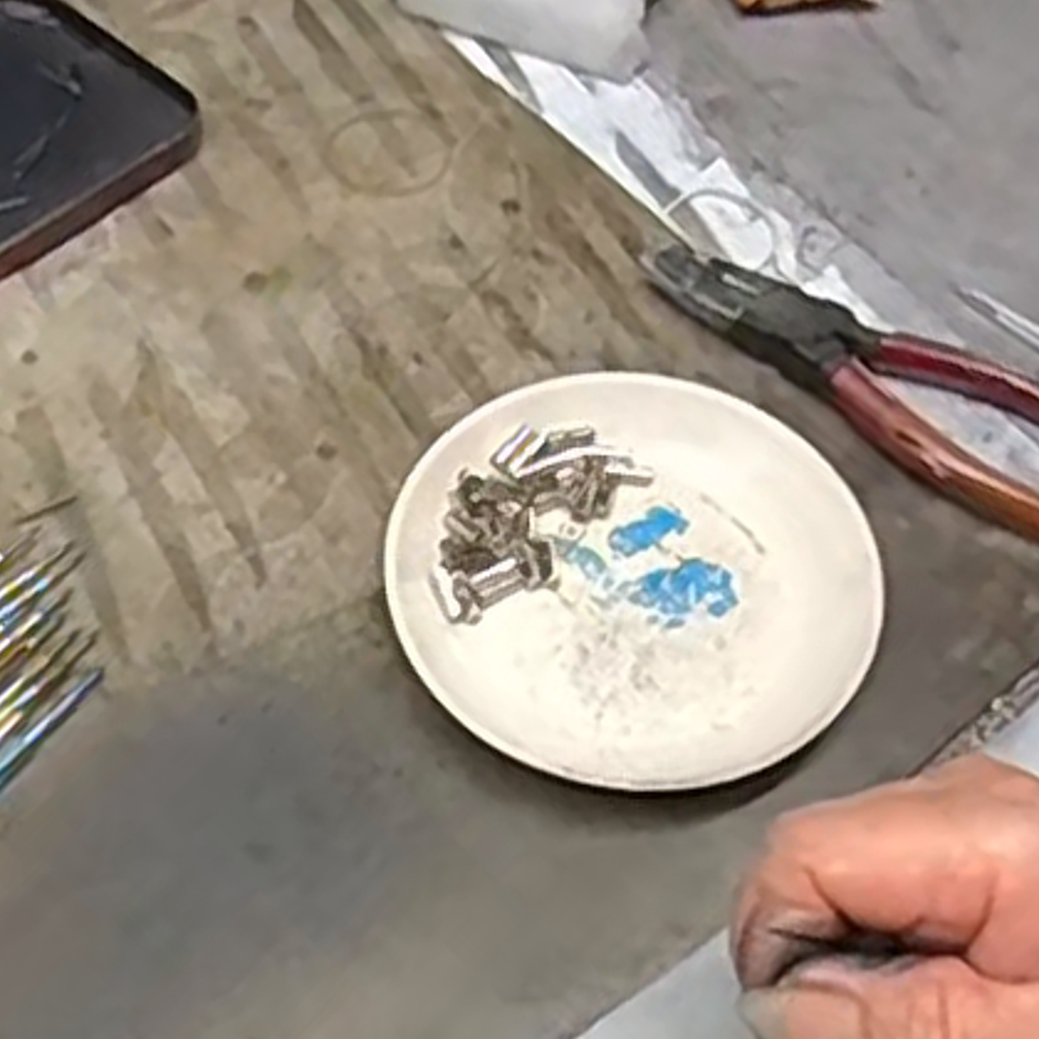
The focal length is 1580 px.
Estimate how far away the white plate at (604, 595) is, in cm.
39.7
